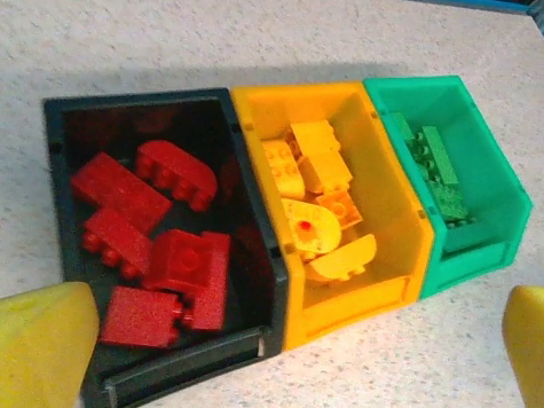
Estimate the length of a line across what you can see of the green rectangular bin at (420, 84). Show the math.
True span ≈ 18.2 cm
Edge pixels: (430, 76), (482, 274)
Apparent span = sqrt((482 - 430)^2 + (274 - 76)^2) = 205 px
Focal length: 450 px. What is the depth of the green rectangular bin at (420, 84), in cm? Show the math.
Distance = focal length * true span / apparent span = 450 * 18.2 / 205 = 40.0 cm
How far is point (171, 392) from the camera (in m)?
0.255
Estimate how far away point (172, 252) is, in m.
0.271
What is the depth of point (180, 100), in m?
0.300
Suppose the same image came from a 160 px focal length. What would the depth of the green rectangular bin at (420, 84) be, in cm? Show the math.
Distance = focal length * true span / apparent span = 160 * 18.2 / 205 = 14.2 cm
